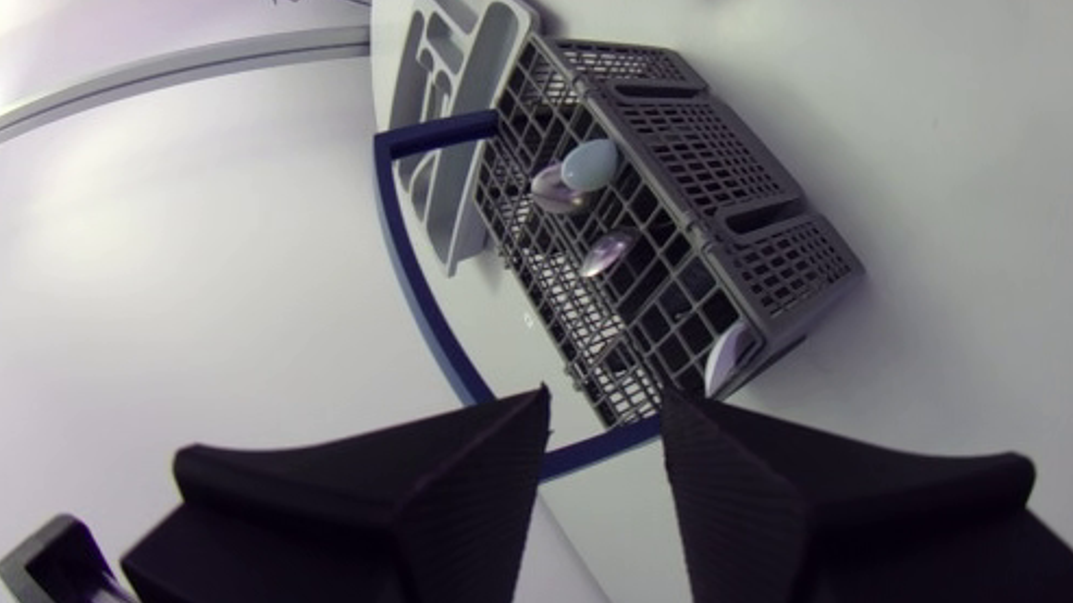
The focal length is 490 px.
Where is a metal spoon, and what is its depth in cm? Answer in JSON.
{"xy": [612, 244], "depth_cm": 22.6}
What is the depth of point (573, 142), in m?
0.26
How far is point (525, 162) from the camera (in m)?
0.29
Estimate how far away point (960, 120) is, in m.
0.20
